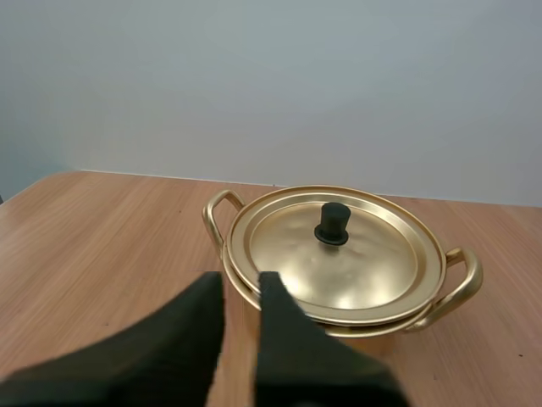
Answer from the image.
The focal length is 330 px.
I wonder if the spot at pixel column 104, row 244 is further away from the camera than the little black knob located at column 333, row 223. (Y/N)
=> Y.
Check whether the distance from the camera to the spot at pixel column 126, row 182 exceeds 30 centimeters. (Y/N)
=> Y.
